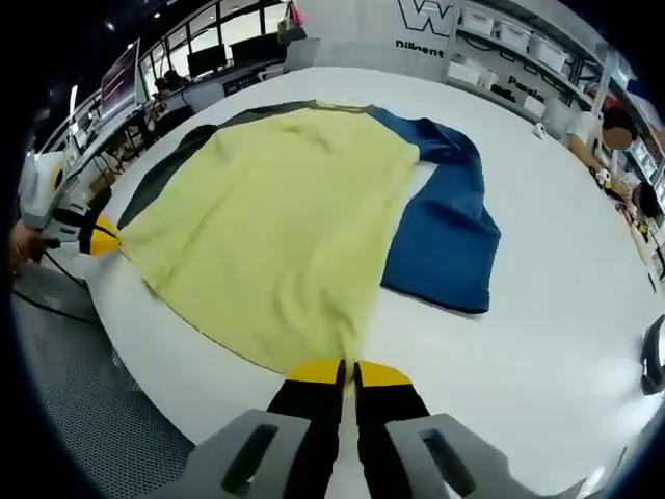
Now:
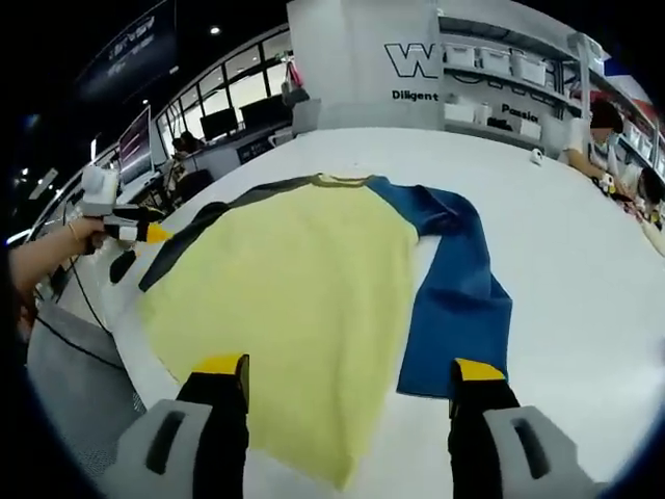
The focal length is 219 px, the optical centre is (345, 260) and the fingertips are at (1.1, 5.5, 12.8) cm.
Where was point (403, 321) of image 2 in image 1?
[393, 222]
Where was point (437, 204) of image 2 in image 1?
[442, 136]
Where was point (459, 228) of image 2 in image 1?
[459, 160]
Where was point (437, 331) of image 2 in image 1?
[426, 239]
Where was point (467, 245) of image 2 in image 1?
[463, 174]
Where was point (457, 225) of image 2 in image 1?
[458, 157]
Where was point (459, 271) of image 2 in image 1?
[453, 192]
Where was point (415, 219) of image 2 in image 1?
[417, 143]
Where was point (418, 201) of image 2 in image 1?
[421, 131]
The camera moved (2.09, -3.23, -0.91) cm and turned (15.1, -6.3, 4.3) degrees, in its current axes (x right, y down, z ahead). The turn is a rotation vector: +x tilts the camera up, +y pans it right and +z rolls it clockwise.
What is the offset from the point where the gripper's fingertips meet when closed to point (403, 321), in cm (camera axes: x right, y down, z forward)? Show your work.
Same point in image 1: (393, 222)
Lens distortion: too large to triangulate
Depth by eye ~ 18.0 cm
Right of the camera ~ 5.0 cm
Down from the camera ~ 5.3 cm
From the fingertips = (right, down, depth) - fingertips = (5.0, 5.3, 18.0) - (1.1, 5.5, 12.8) = (3.9, -0.2, 5.2) cm
If I closed now, would that point be between the fingertips? no
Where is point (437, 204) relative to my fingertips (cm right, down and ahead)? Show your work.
Same point in image 1: (442, 136)
Lens distortion: too large to triangulate
Depth by eye ~ 26.5 cm
Right of the camera ~ 12.2 cm
Down from the camera ~ -7.4 cm
From the fingertips = (right, down, depth) - fingertips = (12.2, -7.4, 26.5) - (1.1, 5.5, 12.8) = (11.1, -12.9, 13.7) cm
If I closed now, would that point be between the fingertips? no
